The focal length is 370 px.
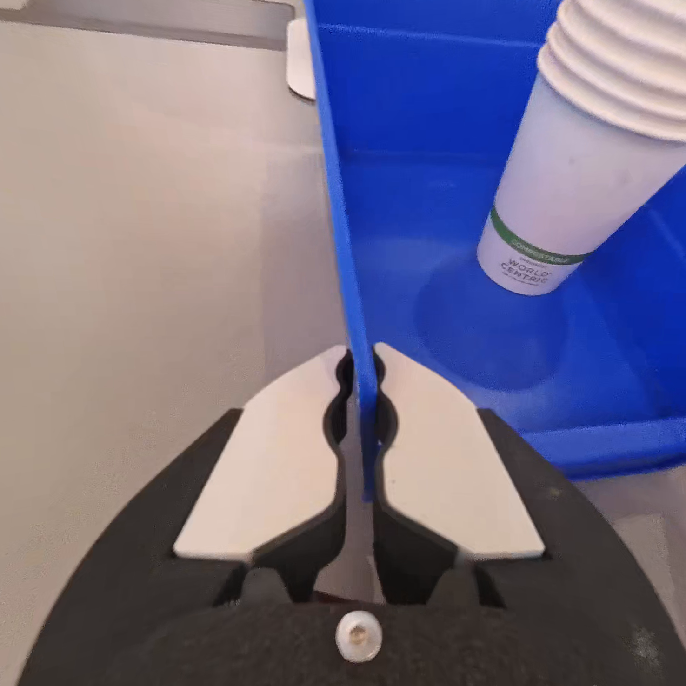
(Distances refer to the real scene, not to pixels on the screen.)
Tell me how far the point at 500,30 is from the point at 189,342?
0.924 ft

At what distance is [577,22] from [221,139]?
25.3cm

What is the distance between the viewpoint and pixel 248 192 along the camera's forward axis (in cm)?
28.7

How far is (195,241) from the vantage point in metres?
0.256

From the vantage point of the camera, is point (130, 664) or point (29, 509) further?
point (29, 509)

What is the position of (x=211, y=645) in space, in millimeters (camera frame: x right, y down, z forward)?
(-17, 39, 46)

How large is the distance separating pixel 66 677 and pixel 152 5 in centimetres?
58.0

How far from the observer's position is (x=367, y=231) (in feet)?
0.884

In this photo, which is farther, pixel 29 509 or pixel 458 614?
pixel 29 509

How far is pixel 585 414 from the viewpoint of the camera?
0.200 metres

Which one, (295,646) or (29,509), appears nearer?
(295,646)

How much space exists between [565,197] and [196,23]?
434 millimetres

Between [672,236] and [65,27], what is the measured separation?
53.8 cm

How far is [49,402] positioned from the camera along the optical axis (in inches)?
7.40

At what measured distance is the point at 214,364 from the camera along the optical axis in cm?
20.6

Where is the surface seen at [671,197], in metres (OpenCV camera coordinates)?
(0.193, -0.083, 0.216)

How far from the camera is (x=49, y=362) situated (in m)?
0.200

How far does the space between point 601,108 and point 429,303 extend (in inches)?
4.70

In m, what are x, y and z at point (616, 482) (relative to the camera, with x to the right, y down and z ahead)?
(0.143, 0.074, 0.180)

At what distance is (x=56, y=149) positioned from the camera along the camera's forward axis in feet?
0.970

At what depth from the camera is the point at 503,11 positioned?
0.253 m
